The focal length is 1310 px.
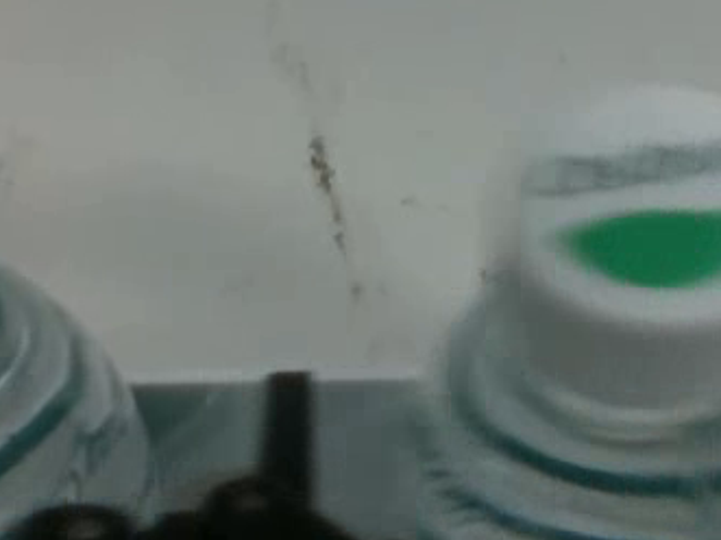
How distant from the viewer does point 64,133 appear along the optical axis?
382 mm

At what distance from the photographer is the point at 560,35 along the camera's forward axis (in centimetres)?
39.6

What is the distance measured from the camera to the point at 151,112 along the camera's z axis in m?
0.385

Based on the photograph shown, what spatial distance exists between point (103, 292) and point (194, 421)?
0.090 m

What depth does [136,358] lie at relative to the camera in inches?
13.44

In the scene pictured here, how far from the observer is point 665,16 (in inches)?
15.70

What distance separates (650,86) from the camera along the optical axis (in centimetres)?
38.4

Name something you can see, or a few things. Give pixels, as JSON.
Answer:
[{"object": "water bottle", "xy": [656, 316]}]

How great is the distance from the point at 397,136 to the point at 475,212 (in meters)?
0.035

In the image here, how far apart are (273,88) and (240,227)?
5.0 centimetres

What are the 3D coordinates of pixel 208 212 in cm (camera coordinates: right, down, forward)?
(-4.2, -1.6, 36.5)

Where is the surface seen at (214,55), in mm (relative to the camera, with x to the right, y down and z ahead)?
(-44, -65, 397)

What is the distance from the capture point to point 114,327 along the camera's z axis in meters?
0.346

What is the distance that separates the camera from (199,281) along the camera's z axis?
0.353 meters
